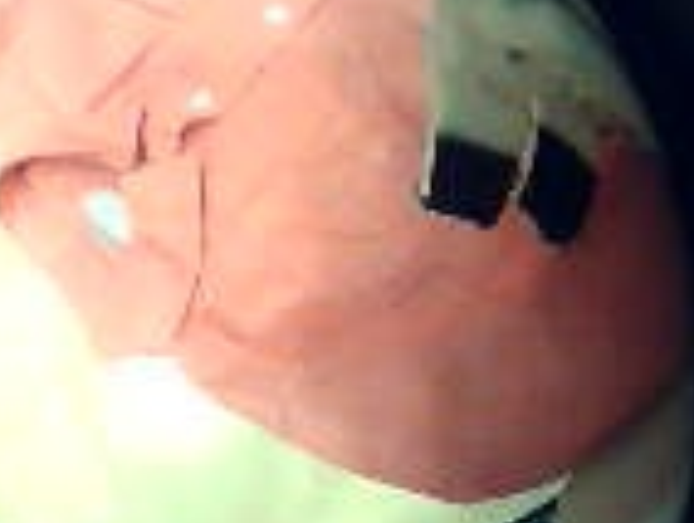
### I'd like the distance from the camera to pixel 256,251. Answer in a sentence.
Judging by eye, pixel 256,251 is 8 inches from the camera.

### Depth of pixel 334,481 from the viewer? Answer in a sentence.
Seen from the camera, pixel 334,481 lies at a depth of 10 inches.

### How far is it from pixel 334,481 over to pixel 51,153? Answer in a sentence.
The distance from pixel 334,481 to pixel 51,153 is 11 inches.

